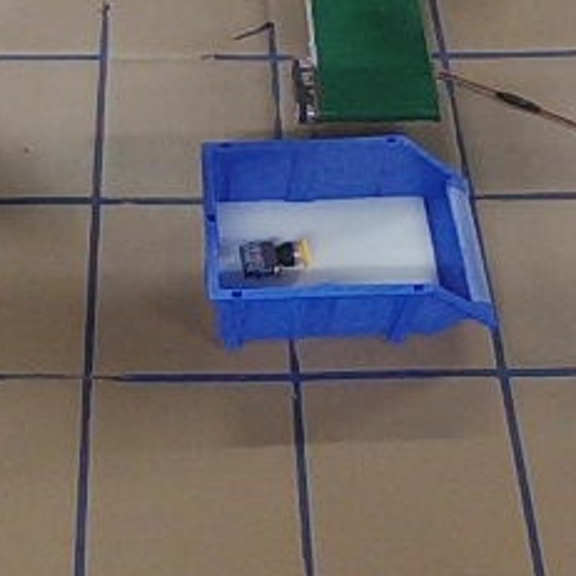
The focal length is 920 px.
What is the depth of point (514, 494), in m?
0.987
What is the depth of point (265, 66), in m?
1.288
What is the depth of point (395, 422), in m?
1.030
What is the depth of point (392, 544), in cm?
96.5
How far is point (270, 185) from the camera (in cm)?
112.6
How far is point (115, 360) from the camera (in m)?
1.072
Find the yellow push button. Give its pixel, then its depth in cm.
(258, 258), 107.3 cm
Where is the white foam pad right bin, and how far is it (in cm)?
(355, 243), 111.2 cm
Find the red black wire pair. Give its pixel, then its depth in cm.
(497, 93), 125.9 cm
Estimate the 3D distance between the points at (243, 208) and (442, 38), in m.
0.421
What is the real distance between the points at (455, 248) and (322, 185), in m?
0.173
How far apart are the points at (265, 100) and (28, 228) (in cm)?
36.8
